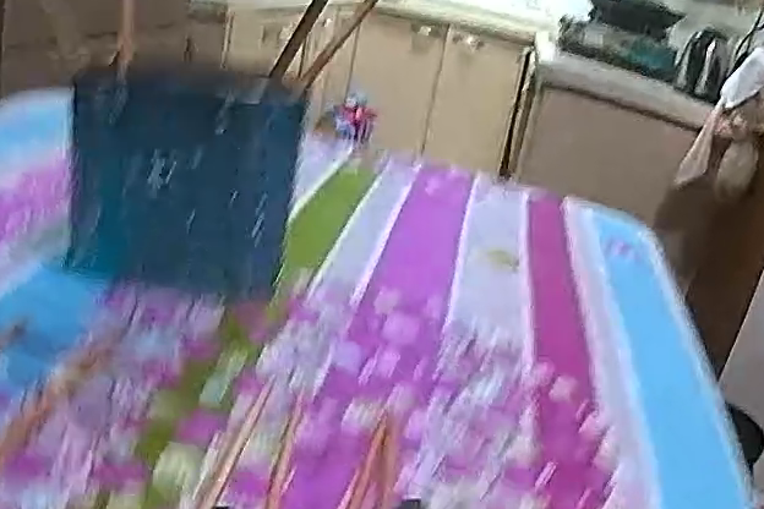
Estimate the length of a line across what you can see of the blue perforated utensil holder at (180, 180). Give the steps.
True size ~ 13.9 cm
Opposite edges: (72, 160), (291, 195)
Size in pixels = sqrt((291 - 72)**2 + (195 - 160)**2) = 222 px
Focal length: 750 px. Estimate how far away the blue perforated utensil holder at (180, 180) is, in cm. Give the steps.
Depth = focal length * true size / size in pixels = 750 * 13.9 / 222 = 47.0 cm
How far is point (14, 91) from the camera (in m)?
1.042
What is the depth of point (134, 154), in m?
0.429
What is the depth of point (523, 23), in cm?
308.5
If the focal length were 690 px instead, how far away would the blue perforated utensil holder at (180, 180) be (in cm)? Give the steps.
Depth = focal length * true size / size in pixels = 690 * 13.9 / 222 = 43.2 cm
